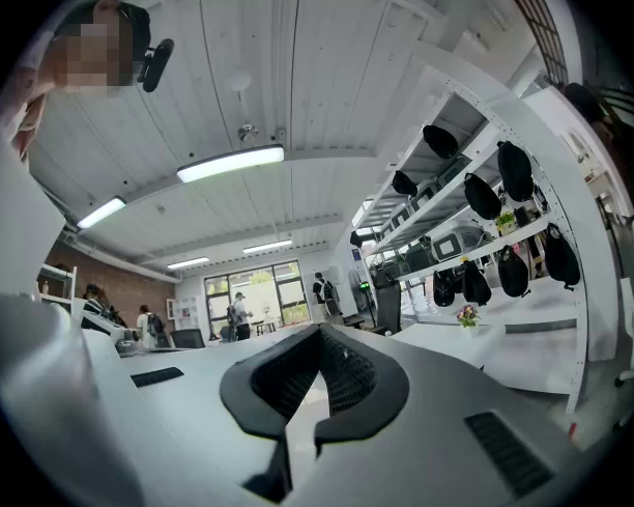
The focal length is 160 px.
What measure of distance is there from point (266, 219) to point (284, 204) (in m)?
0.58

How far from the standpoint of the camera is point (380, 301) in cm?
156.1

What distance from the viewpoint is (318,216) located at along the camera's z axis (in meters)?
3.58

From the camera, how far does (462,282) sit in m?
1.47

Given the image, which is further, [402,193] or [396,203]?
[396,203]

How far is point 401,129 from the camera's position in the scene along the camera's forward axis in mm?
1410

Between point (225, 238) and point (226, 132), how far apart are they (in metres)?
2.50

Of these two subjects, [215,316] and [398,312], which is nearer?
[398,312]

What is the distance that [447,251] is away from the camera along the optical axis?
903 millimetres

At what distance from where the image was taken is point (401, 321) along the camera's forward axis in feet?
4.68

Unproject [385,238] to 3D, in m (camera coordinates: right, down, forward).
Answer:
(0.693, -0.144, 1.496)

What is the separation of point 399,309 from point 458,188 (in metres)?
1.02

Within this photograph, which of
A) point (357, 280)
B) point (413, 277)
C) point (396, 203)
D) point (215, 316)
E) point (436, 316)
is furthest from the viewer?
point (215, 316)

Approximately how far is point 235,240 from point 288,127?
266.4 cm

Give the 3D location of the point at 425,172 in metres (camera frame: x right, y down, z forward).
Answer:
(1.009, -0.750, 1.186)

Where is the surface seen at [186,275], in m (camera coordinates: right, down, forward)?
(-4.418, 0.761, 4.430)

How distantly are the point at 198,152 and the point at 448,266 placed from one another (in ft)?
8.76

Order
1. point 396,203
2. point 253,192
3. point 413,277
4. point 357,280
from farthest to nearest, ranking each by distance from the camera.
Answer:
point 357,280 → point 253,192 → point 396,203 → point 413,277

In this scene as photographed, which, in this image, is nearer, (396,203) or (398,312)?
(398,312)

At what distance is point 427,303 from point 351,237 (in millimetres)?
1225

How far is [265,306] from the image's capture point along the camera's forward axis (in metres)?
4.43

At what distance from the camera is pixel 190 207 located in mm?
2189

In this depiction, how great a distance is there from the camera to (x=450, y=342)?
21.41 inches
